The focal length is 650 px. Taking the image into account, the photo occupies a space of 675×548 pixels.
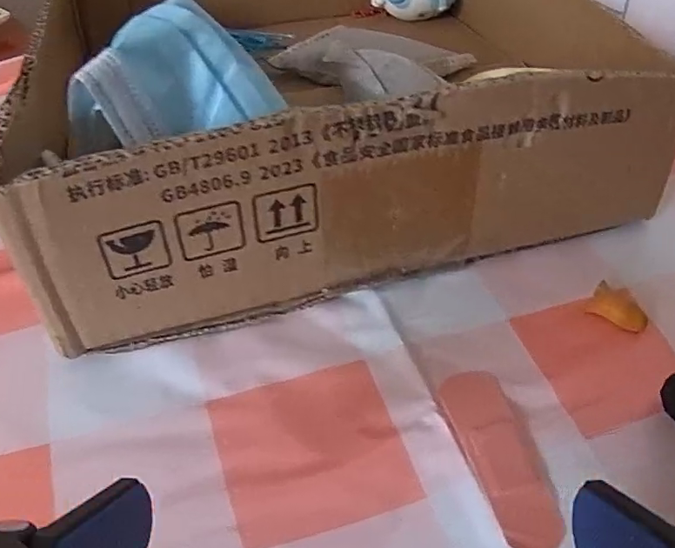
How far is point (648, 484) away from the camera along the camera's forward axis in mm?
177

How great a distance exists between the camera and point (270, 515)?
0.583ft

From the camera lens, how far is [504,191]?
225 mm

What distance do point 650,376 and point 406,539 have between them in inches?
4.20

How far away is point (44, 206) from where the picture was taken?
0.559 ft

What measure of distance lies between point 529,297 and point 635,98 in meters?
0.09

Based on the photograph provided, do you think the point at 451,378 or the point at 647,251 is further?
the point at 647,251

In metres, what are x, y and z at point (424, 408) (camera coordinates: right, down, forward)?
(0.028, 0.043, 0.203)

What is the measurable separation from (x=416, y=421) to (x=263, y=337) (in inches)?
2.46

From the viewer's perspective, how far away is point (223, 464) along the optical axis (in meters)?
0.19

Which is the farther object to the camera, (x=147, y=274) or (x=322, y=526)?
(x=147, y=274)

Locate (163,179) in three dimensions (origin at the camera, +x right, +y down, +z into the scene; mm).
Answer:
(-49, -27, 179)

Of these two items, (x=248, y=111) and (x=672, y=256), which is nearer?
(x=248, y=111)

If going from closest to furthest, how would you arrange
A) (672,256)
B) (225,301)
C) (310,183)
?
(310,183) → (225,301) → (672,256)

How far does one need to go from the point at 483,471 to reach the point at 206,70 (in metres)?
0.16

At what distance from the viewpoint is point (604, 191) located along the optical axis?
0.24 metres

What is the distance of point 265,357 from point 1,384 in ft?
0.33

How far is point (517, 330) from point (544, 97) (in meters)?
0.08

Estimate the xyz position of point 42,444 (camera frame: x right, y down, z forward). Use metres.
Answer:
(-0.100, 0.055, 0.196)

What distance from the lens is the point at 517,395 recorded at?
205 millimetres

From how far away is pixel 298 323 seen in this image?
231mm

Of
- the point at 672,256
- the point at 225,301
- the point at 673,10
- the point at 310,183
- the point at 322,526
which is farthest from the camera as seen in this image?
the point at 673,10

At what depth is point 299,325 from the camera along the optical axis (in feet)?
0.76
